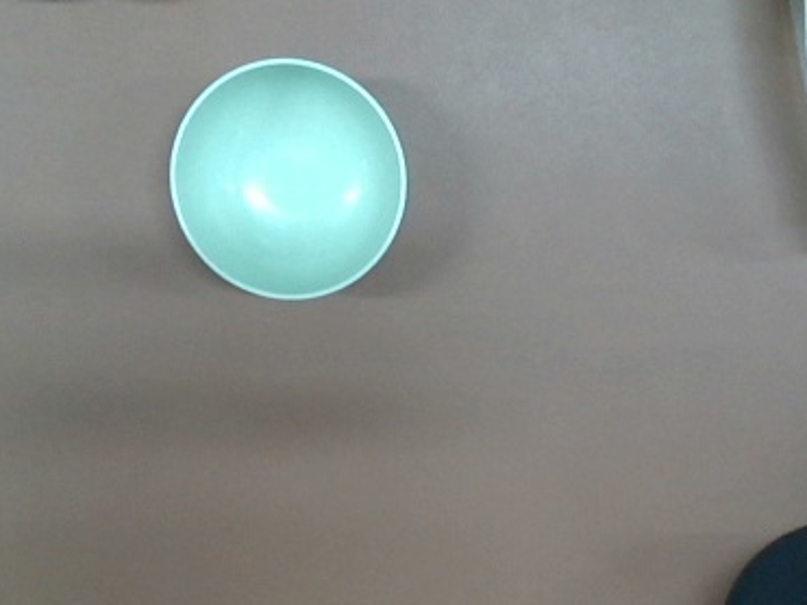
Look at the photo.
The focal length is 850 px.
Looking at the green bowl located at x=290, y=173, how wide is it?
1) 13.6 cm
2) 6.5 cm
1)
